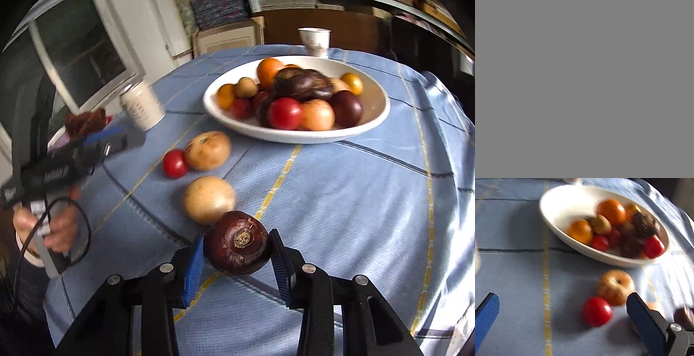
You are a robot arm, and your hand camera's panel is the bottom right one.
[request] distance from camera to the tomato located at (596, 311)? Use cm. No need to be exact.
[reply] 15cm
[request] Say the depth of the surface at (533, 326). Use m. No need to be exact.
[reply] 0.15m
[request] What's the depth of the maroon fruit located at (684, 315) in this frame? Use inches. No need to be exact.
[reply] 6in
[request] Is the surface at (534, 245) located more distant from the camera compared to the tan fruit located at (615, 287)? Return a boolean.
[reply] True
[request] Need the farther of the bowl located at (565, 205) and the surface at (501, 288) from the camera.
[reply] The bowl located at (565, 205)
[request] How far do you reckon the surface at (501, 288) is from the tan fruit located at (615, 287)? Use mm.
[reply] 132mm
